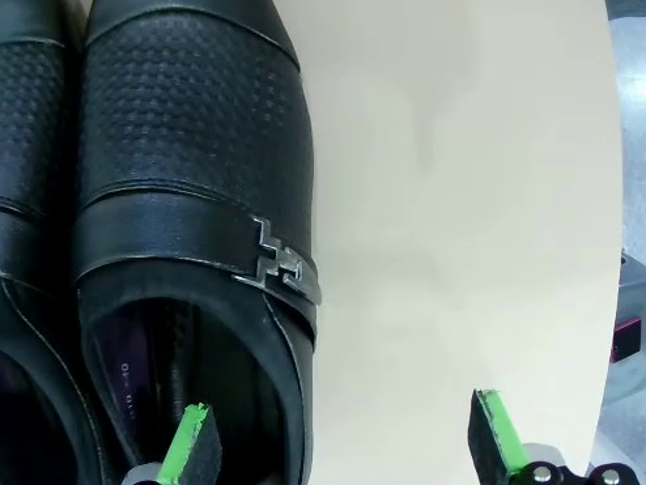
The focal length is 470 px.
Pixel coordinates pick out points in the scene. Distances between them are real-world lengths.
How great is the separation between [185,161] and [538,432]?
252 mm

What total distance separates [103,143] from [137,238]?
0.041 m

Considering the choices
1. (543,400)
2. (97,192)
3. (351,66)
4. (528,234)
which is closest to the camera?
(97,192)

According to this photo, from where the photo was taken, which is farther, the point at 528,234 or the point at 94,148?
the point at 528,234

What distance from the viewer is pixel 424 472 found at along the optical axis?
9.88 inches

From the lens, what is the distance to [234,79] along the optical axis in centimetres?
15.5

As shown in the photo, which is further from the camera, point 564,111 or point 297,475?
point 564,111

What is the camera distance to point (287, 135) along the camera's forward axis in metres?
0.169

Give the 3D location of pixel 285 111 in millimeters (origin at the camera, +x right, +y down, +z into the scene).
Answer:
(-13, -48, 170)

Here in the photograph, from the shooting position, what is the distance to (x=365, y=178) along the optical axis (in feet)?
0.709

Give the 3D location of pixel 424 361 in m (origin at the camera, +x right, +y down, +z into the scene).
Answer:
(0.053, 0.061, 0.236)

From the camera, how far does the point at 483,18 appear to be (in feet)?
0.675

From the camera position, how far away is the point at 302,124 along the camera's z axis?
181 millimetres

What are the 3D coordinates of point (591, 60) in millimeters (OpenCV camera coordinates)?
(145, -98, 214)

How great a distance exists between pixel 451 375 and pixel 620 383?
2.658 feet

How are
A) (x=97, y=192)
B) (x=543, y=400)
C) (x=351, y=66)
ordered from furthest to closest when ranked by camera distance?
(x=543, y=400), (x=351, y=66), (x=97, y=192)

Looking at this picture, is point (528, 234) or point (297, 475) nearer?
point (297, 475)

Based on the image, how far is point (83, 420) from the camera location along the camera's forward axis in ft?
0.445

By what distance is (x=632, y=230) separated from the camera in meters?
1.189

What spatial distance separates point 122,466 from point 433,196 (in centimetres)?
17.9

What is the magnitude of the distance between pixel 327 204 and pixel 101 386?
0.127 metres

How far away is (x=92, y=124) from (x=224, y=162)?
1.93 inches

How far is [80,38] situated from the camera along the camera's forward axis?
0.173m
